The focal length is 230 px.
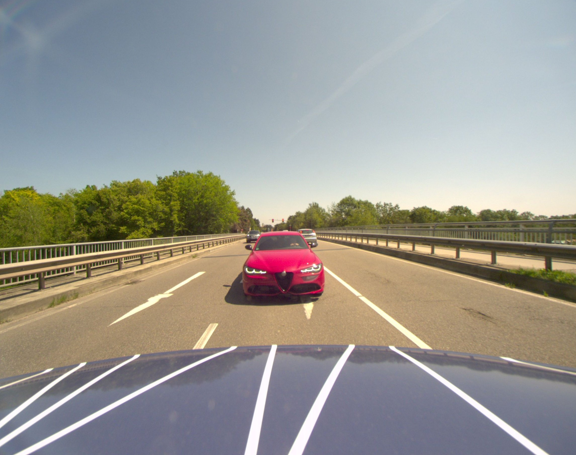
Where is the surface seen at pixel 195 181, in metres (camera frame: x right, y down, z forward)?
(-18.73, -9.16, 45.00)

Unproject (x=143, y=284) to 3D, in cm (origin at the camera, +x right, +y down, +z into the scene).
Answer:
(-485, 190, 732)

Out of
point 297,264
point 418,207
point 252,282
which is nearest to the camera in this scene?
point 252,282

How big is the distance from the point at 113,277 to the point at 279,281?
6168mm

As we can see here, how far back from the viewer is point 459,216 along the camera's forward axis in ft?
199

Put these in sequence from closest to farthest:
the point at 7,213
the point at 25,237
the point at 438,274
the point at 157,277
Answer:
1. the point at 438,274
2. the point at 157,277
3. the point at 25,237
4. the point at 7,213

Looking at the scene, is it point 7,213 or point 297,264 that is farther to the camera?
point 7,213

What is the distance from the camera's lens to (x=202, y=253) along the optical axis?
1461cm

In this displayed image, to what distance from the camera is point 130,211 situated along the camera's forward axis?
110 feet

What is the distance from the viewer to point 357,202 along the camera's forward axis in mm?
54500

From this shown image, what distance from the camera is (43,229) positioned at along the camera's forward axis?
35.1 meters

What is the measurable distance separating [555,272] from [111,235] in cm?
4473

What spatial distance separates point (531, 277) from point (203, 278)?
9261mm

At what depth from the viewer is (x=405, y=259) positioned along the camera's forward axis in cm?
1039

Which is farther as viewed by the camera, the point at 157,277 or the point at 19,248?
the point at 19,248

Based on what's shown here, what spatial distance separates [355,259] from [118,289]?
9792 millimetres

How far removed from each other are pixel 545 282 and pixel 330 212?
54085 millimetres

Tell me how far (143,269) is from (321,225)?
5048cm

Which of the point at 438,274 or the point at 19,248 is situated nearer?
the point at 438,274

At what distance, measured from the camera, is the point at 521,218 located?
76.5m

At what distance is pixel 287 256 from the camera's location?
5698 millimetres

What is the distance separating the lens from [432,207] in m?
65.1

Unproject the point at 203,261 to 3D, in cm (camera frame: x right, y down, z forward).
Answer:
(-463, 186, 1208)
